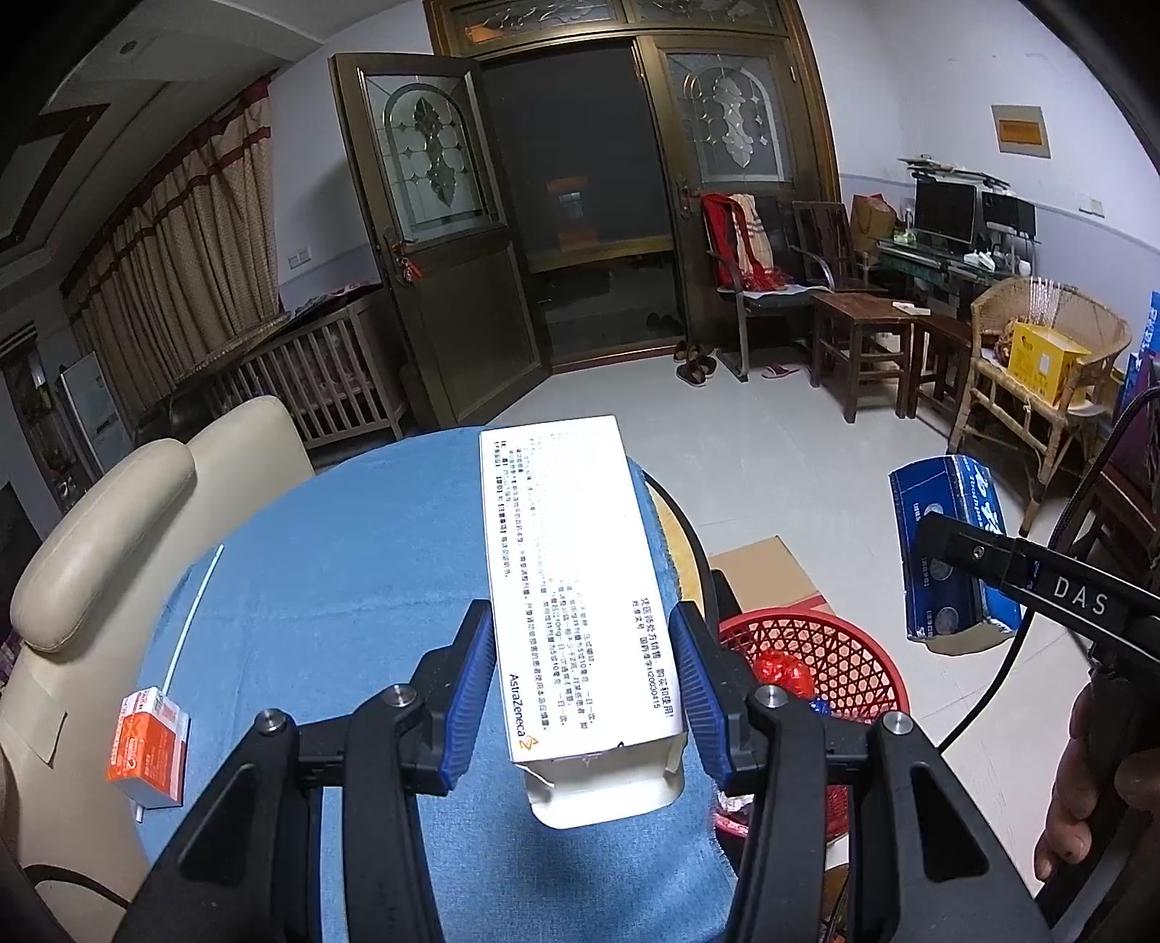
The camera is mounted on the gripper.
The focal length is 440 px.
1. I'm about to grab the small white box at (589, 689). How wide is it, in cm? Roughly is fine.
4 centimetres
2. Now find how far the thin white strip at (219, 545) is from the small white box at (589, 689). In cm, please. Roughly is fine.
90 centimetres
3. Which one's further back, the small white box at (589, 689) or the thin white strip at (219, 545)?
The thin white strip
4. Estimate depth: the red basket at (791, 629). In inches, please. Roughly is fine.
16 inches
